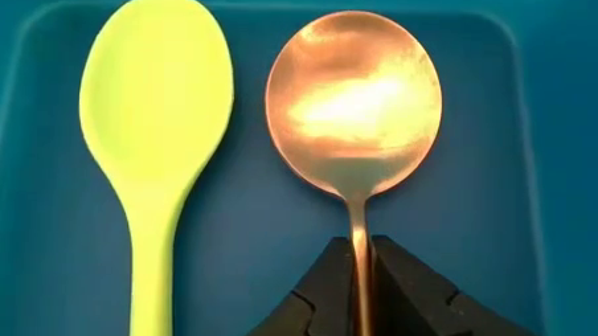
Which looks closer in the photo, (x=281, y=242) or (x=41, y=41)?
(x=281, y=242)

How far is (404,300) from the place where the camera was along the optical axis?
2.84 inches

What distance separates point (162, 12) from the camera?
0.123m

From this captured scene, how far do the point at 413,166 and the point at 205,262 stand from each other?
64 mm

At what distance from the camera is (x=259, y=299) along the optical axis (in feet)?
0.388

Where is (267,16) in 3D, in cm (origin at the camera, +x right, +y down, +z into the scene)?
(-1.0, -5.0, 14.2)

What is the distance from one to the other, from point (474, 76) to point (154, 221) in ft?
0.342

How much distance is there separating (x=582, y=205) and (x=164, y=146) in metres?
0.113

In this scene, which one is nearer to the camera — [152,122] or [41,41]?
[152,122]

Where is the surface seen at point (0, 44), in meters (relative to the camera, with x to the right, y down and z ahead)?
(-0.092, -0.038, 0.136)

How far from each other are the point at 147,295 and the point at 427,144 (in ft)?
0.269

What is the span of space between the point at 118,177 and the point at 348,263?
67mm

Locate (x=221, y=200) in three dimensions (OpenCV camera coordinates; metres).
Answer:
(-0.022, 0.010, 0.126)

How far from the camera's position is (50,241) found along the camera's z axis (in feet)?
0.413

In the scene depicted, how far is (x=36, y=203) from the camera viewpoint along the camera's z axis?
0.129 metres

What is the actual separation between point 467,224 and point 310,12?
0.083 m

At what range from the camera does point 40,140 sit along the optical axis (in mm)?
135

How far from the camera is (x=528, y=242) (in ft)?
0.391

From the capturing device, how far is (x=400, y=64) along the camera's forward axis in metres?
0.114

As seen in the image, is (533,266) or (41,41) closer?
(533,266)

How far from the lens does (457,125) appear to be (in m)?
0.129
